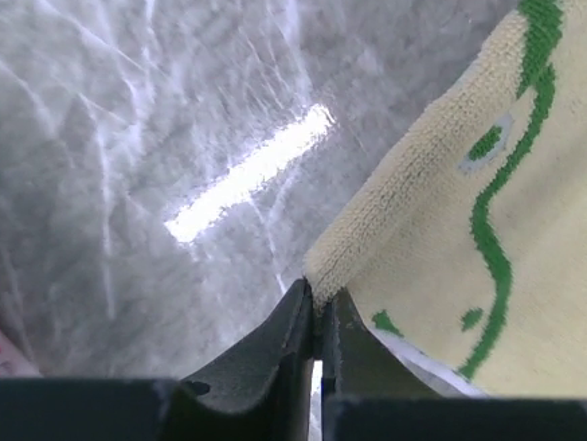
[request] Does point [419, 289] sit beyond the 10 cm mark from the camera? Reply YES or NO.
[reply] YES
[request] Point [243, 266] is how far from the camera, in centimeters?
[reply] I'd estimate 22.7 cm.
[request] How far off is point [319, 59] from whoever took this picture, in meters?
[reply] 0.206 m, roughly.
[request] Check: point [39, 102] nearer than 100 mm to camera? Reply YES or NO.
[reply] NO
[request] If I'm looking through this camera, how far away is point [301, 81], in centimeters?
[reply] The depth is 20.9 cm.
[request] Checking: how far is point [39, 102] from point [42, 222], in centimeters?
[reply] It comes to 5.1 cm.
